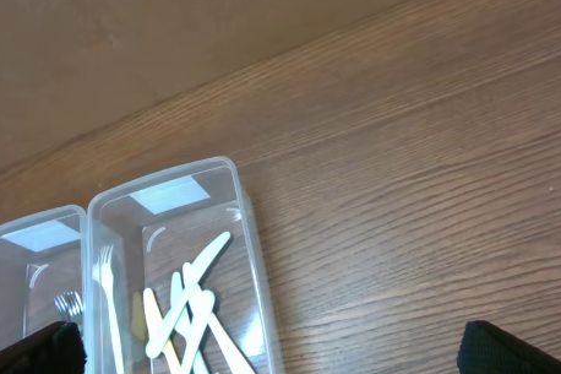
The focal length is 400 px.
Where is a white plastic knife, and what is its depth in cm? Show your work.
Pixel: (208, 255)
Endpoints: (148, 354), (221, 233)
Span in pixels = sqrt((221 - 148)^2 + (354 - 233)^2) = 141 px
Actual span ≈ 16.9 cm
Depth = focal length * actual span / span in pixels = 400 * 16.9 / 141 = 47.9 cm
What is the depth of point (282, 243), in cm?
49.0
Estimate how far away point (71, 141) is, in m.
0.649
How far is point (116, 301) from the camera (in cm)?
50.3
